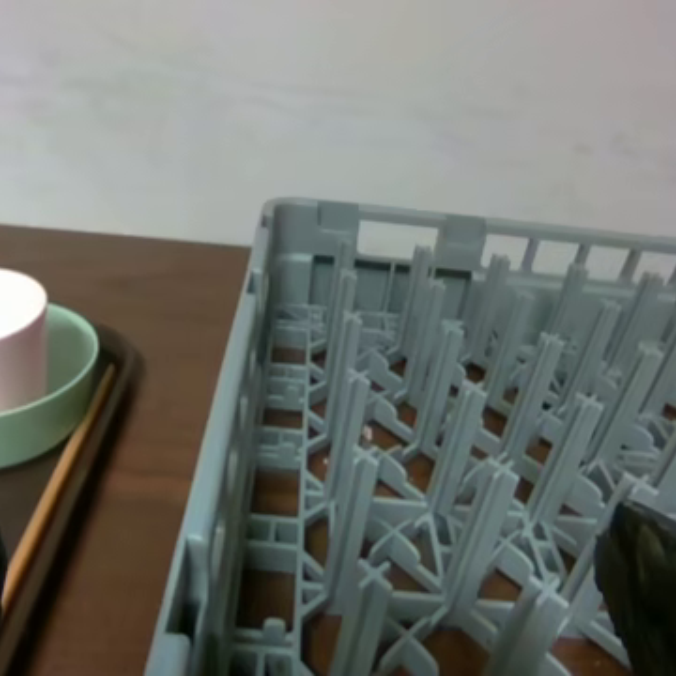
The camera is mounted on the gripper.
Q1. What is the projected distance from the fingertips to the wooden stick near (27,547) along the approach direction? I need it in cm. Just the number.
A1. 13.8

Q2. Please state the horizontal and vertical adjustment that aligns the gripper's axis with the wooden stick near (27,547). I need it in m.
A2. left 0.121 and down 0.131

